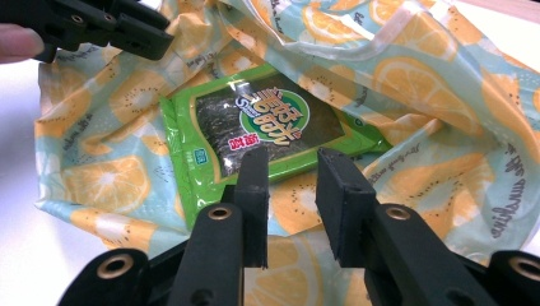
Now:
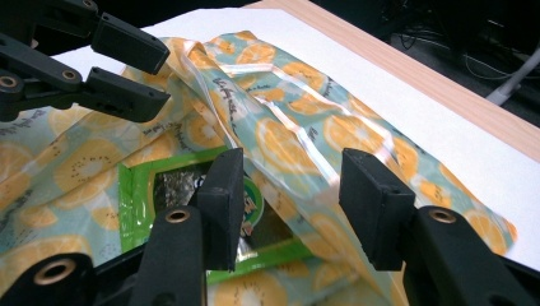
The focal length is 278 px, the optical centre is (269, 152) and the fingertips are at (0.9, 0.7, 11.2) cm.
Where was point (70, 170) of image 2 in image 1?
[124, 99]
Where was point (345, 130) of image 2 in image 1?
[393, 7]
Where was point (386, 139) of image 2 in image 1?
[439, 3]
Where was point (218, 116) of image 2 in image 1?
[261, 17]
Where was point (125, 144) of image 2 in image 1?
[171, 76]
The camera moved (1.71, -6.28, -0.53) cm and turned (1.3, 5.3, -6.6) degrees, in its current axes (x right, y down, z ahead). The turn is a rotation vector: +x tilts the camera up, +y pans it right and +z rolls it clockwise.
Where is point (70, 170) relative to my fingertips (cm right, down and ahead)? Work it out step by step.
Same point in image 1: (124, 99)
Lens distortion: small
Without the rotation = (124, 99) rotated by (-1.3, -5.3, 6.6) degrees = (98, 84)
Parallax in y = 84 - 170 = -86 px
Pixels from centre = 84 - 152 = -68 px
Depth = (focal length * move down - pixels from centre * move ahead) / parallax = (278 * (-6.28) - (-68) * (-0.53)) / (-86) = (-1745.84 - 36.04) / (-86) = -1781.88 / (-86) = 20.7 cm
Right of the camera = (x - centre x) * depth / focal length = (70 - 269) * 20.7 / 278 = -14.8 cm
Down from the camera = (y - centre y) * depth / focal length = (170 - 152) * 20.7 / 278 = 1.3 cm
Offset = (right, down, depth) - fingertips = (-14.8, 1.3, 20.7) - (0.9, 0.7, 11.2) = (-15.7, 0.6, 9.5) cm
Between the fingers? no
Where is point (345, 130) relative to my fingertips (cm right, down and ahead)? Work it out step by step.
Same point in image 1: (393, 7)
Lens distortion: small
Without the rotation = (393, 7) rotated by (-1.3, -5.3, 6.6) degrees = (377, 33)
Parallax in y = 33 - 130 = -97 px
Pixels from centre = 33 - 152 = -119 px
Depth = (focal length * move down - pixels from centre * move ahead) / parallax = (278 * (-6.28) - (-119) * (-0.53)) / (-97) = (-1745.84 - 63.07) / (-97) = -1808.91 / (-97) = 18.6 cm
Right of the camera = (x - centre x) * depth / focal length = (345 - 269) * 18.6 / 278 = 5.1 cm
Down from the camera = (y - centre y) * depth / focal length = (130 - 152) * 18.6 / 278 = -1.5 cm
Offset = (right, down, depth) - fingertips = (5.1, -1.5, 18.6) - (0.9, 0.7, 11.2) = (4.2, -2.2, 7.4) cm
Between the fingers? no
